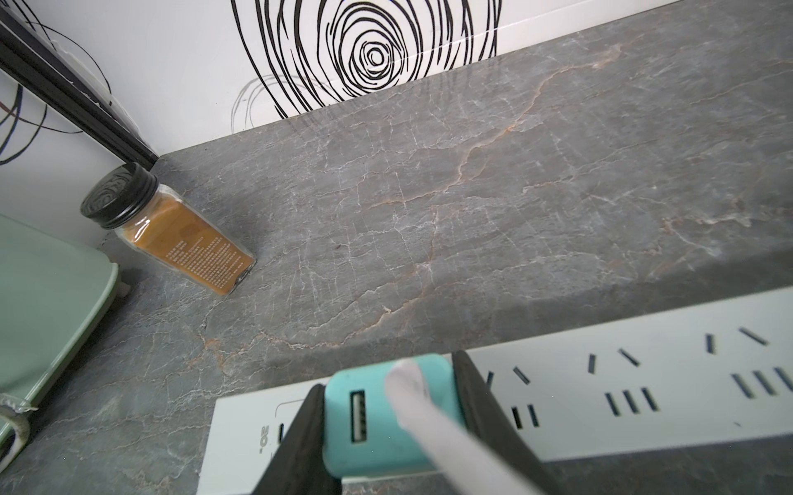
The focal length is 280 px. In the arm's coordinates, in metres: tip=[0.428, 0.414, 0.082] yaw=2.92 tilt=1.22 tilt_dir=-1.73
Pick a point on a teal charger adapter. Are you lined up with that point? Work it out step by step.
Teal charger adapter: at (368, 427)
Spot straight below the gripper: (392, 405)
Error right in the image ≈ -0.003 m
Error up in the image ≈ -0.011 m
Image right, in the arm's axes = (cos(yaw), sin(yaw)) = (cos(2.92), sin(2.92)) = (-0.976, 0.220)
Image up, in the arm's axes = (-sin(yaw), cos(yaw)) = (-0.220, -0.976)
Move = error right × image right + error up × image up = -0.003 × (-0.976, 0.220) + (-0.011) × (-0.220, -0.976) = (0.005, 0.010) m
New position = tip + move = (0.428, 0.414) + (0.005, 0.010) = (0.433, 0.424) m
Length of the move = √(0.005² + 0.010²) = 0.011 m
Lined up (within 0.02 m)? 0.011 < 0.02, so yes
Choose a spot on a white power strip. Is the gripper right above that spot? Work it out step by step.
White power strip: at (643, 386)
Spot straight below the gripper: (392, 405)
Error right in the image ≈ 0.095 m
Error up in the image ≈ 0.010 m
Image right, in the arm's axes = (cos(yaw), sin(yaw)) = (cos(2.92), sin(2.92)) = (-0.976, 0.220)
Image up, in the arm's axes = (-sin(yaw), cos(yaw)) = (-0.220, -0.976)
Move = error right × image right + error up × image up = 0.095 × (-0.976, 0.220) + 0.010 × (-0.220, -0.976) = (-0.095, 0.011) m
New position = tip + move = (0.428, 0.414) + (-0.095, 0.011) = (0.333, 0.425) m
Length of the move = √((-0.095)² + 0.011²) = 0.096 m
Lined up (within 0.02 m)? 0.096 ≥ 0.02, so no
